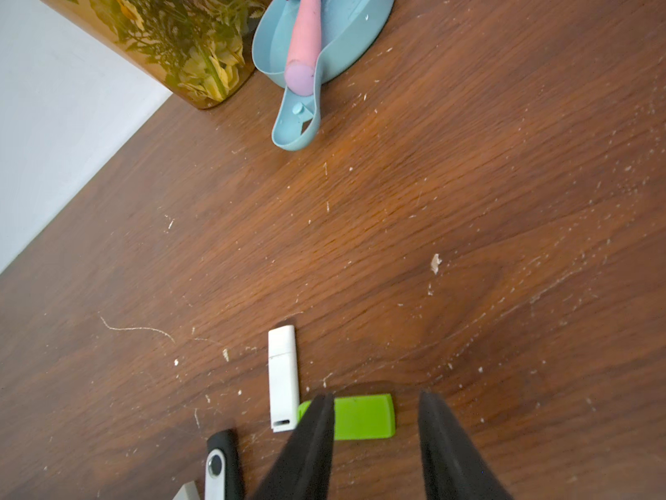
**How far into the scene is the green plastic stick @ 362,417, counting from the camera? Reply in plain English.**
14.6 cm from the camera.

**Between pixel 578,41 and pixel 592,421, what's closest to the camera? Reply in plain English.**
I'd say pixel 592,421.

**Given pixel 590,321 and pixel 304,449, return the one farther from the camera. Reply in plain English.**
Pixel 590,321 is deeper.

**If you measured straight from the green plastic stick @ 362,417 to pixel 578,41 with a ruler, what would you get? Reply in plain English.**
It's about 23.0 cm.

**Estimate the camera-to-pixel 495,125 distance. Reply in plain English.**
Approximately 15.8 cm.

